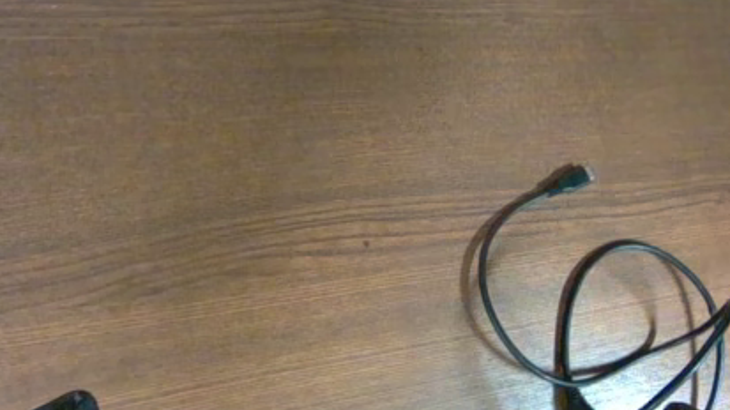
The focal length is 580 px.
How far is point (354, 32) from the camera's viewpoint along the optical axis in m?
0.43

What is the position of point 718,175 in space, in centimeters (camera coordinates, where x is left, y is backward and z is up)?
(-31.8, -50.1, 2.6)

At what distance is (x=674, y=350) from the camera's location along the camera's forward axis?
18.01 inches

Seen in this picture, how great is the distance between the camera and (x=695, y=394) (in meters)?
0.46

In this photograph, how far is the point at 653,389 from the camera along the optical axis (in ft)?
1.47

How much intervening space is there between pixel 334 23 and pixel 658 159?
0.30 m

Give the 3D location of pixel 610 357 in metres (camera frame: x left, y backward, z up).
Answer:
(-0.194, -0.441, -0.121)

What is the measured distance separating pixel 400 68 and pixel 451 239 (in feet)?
0.44

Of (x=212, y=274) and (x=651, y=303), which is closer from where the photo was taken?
(x=212, y=274)

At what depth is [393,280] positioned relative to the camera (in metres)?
0.41

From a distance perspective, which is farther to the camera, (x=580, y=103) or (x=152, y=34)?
(x=580, y=103)

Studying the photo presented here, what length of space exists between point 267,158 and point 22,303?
172 mm

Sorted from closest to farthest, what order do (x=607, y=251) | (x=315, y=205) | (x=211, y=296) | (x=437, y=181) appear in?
1. (x=211, y=296)
2. (x=315, y=205)
3. (x=437, y=181)
4. (x=607, y=251)

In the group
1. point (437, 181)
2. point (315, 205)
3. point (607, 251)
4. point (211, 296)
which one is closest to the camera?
point (211, 296)

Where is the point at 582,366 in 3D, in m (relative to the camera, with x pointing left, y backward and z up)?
(-0.169, -0.433, -0.125)

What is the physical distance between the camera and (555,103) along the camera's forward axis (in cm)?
46.7

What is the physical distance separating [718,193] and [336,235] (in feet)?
1.15

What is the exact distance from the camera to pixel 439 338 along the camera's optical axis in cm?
40.7

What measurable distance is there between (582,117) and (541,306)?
0.532ft

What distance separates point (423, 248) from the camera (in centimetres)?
41.5

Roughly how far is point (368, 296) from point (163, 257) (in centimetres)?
13.7

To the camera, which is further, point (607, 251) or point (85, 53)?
point (607, 251)

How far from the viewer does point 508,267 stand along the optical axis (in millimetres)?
430
